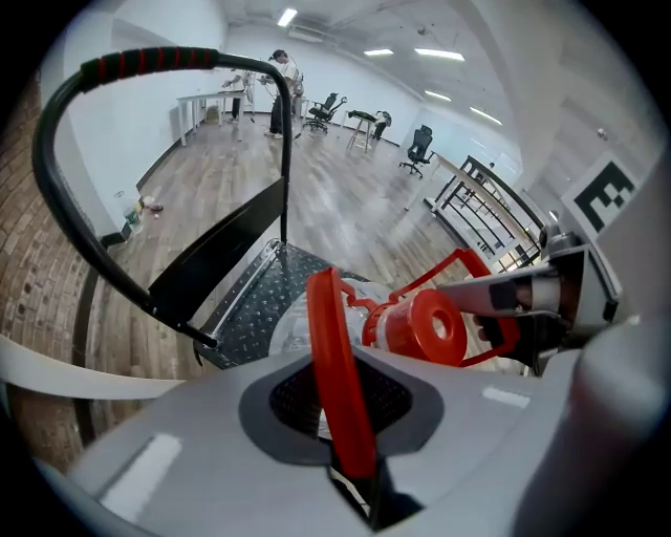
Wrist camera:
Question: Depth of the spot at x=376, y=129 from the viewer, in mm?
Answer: approx. 4075 millimeters

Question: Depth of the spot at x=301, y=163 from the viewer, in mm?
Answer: approx. 1745 millimeters

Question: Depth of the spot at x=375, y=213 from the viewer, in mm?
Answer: approx. 1503 millimeters

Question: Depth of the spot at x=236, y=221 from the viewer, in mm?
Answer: approx. 314 millimeters

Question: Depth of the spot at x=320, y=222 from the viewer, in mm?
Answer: approx. 1165 millimeters

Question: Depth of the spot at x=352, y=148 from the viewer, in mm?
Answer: approx. 2977 millimeters

